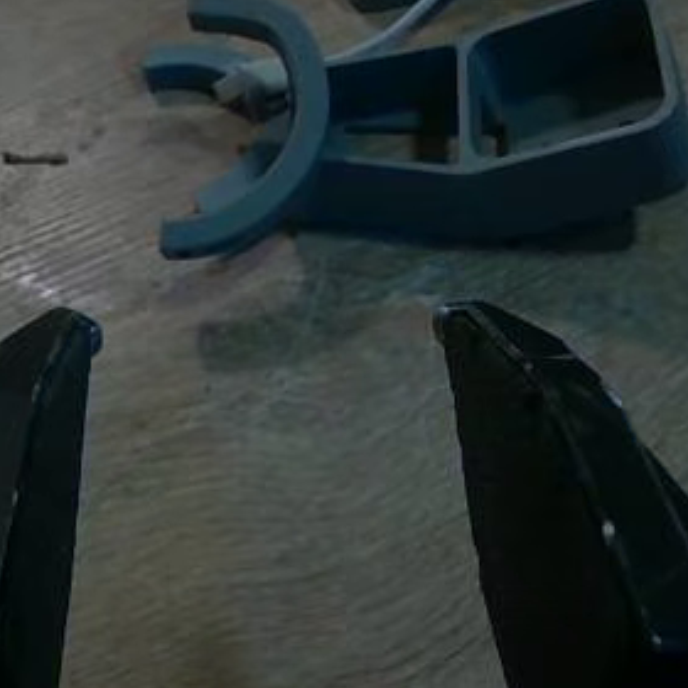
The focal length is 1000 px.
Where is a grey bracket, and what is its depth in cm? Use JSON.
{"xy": [492, 111], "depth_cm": 22.8}
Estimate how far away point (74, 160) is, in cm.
25.3
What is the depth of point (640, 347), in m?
0.198
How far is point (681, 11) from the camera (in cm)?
25.8
